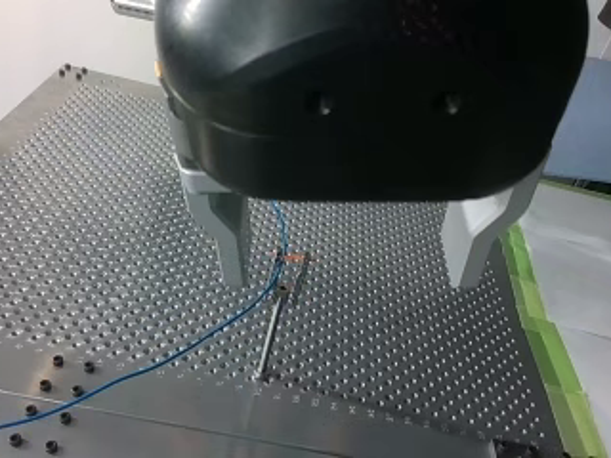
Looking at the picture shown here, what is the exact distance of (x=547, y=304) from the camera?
819 mm

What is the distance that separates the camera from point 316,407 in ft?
1.930

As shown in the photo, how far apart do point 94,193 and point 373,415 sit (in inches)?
18.75

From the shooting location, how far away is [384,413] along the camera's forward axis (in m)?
0.602

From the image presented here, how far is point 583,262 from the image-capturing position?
93.5 cm

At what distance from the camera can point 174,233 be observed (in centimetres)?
76.6

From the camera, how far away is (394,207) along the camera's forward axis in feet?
3.096

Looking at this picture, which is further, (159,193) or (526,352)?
(159,193)

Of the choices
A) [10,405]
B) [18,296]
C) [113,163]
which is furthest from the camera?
[113,163]

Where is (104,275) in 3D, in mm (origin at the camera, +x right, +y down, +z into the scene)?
(-234, 55, 675)

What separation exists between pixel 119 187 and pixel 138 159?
84 mm

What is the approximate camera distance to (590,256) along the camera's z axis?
37.63 inches

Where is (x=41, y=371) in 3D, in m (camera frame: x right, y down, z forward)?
(-0.253, 0.136, 0.553)

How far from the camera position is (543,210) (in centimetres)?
104.9

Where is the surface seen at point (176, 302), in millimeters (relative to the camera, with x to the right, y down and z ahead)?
(-148, 85, 666)

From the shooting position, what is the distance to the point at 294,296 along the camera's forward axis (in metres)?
0.553

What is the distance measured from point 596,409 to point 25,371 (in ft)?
2.042

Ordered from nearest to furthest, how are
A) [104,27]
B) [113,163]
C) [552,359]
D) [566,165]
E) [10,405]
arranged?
1. [10,405]
2. [552,359]
3. [113,163]
4. [566,165]
5. [104,27]

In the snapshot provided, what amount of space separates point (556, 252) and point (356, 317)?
42.3 cm

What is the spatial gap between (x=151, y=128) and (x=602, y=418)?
77.6 cm

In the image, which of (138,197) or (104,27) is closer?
(138,197)

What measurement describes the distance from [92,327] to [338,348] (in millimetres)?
270

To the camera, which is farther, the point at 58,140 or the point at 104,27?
the point at 104,27
